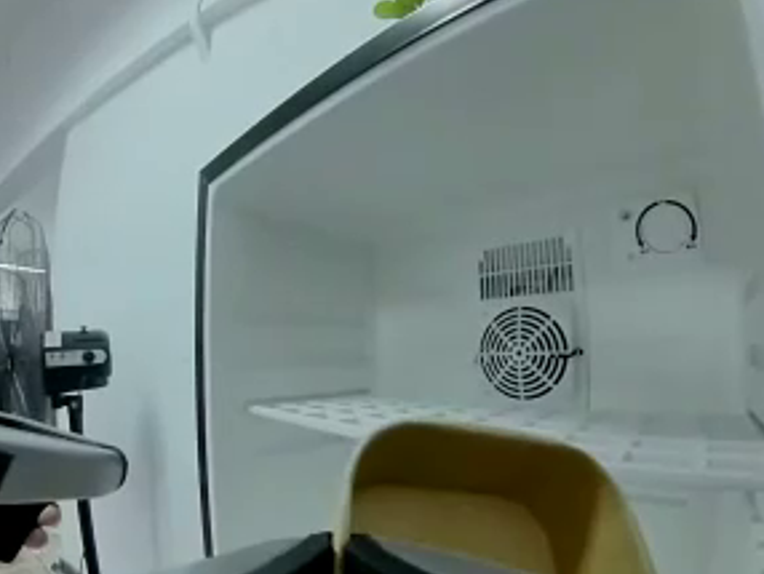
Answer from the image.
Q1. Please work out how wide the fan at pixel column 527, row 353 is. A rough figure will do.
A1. 0.08 m

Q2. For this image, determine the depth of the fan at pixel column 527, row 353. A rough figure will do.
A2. 0.33 m

